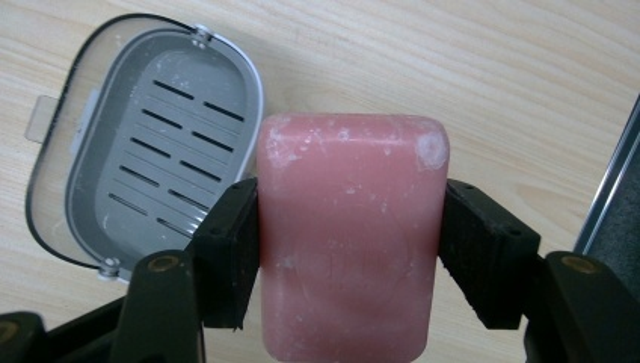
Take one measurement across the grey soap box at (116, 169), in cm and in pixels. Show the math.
Actual size: about 14.5 cm
Endpoints: (50, 252), (222, 38)
Size in the image = sqrt((222 - 50)^2 + (252 - 38)^2) = 275 px
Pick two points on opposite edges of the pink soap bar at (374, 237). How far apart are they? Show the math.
Actual size: about 4.6 cm
Endpoints: (262, 236), (438, 239)
Size in the image = sqrt((438 - 262)^2 + (239 - 236)^2) = 176 px
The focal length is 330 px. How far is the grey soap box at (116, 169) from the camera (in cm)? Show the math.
Distance = focal length * actual size / size in the image = 330 * 14.5 / 275 = 17.4 cm
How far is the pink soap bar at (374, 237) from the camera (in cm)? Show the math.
Distance = focal length * actual size / size in the image = 330 * 4.6 / 176 = 8.6 cm
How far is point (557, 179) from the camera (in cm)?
22.3
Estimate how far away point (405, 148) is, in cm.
7.9
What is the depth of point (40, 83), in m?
0.193
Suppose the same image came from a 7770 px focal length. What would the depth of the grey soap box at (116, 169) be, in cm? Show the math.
Distance = focal length * actual size / size in the image = 7770 * 14.5 / 275 = 409.7 cm
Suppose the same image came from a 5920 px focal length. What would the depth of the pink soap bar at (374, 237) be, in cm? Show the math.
Distance = focal length * actual size / size in the image = 5920 * 4.6 / 176 = 154.7 cm
